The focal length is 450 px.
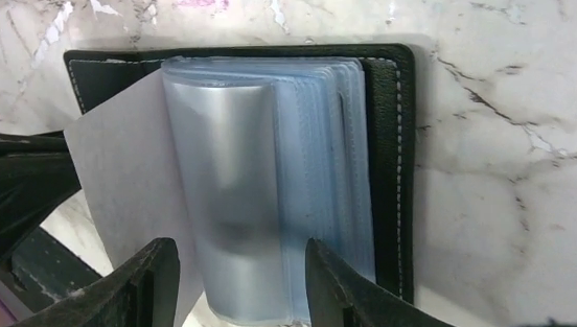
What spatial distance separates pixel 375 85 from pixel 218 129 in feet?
0.156

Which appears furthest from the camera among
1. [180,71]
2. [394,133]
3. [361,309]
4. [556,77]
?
[180,71]

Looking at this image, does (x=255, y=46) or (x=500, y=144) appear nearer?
(x=500, y=144)

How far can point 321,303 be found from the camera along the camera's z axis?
0.110m

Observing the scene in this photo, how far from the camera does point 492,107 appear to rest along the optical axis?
11.6 cm

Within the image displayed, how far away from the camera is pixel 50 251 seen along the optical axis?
0.320 meters

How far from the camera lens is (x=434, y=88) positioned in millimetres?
122

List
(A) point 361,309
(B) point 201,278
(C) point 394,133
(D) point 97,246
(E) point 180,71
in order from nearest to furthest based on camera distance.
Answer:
(A) point 361,309
(C) point 394,133
(E) point 180,71
(B) point 201,278
(D) point 97,246

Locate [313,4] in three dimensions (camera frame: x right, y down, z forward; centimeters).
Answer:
(0.7, -4.5, 13.3)

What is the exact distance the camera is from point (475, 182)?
12.5cm

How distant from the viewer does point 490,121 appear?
0.117 meters

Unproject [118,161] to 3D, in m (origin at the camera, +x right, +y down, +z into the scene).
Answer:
(-0.054, -0.001, 0.141)

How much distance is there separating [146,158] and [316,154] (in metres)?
0.058

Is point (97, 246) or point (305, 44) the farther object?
point (97, 246)

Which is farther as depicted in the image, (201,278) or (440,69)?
(201,278)

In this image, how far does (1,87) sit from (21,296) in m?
0.233

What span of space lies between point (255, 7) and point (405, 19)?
0.048 meters

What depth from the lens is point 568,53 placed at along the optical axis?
0.103 m

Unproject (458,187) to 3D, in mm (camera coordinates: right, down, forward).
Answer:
(47, 7, 128)

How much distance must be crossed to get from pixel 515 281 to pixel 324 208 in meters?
0.057

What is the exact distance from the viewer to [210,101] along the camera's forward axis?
13.6 centimetres

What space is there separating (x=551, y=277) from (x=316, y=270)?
0.062 metres

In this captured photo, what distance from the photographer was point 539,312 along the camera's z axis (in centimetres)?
12.8
